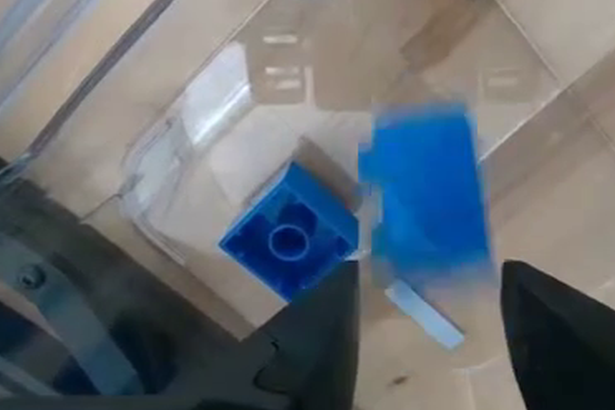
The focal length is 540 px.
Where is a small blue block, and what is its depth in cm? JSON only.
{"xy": [302, 236], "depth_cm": 18.0}
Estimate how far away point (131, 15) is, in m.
0.168
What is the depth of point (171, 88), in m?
0.178
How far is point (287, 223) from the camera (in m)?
0.178
